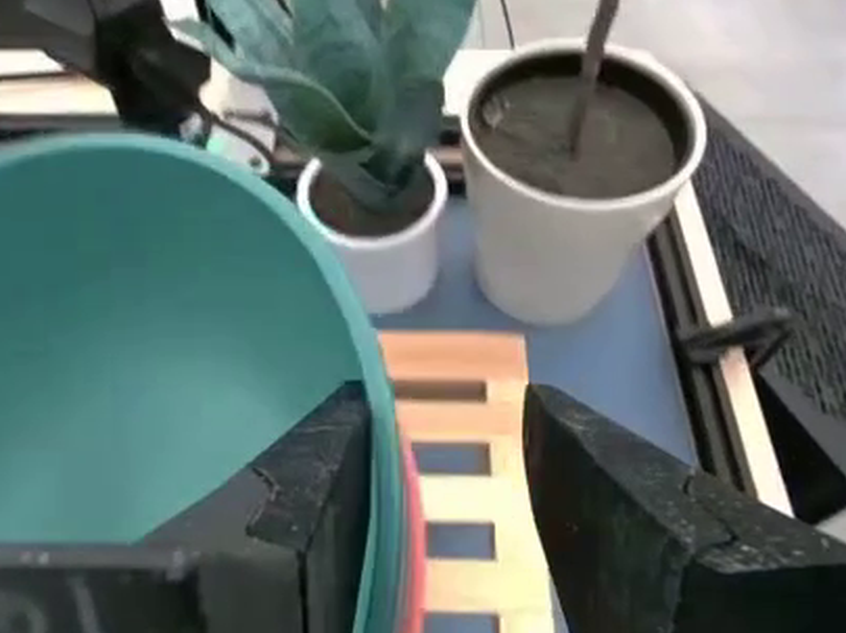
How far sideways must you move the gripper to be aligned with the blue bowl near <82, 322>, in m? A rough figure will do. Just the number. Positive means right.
-0.09
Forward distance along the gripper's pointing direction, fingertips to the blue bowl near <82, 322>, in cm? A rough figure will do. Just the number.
6
